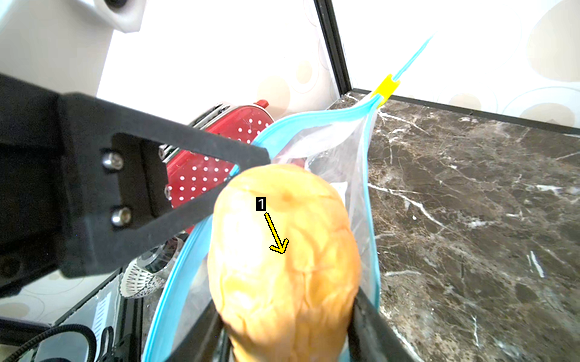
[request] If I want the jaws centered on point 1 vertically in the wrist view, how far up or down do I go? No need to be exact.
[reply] up: 4 cm
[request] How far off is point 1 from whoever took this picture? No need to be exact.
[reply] 6 cm
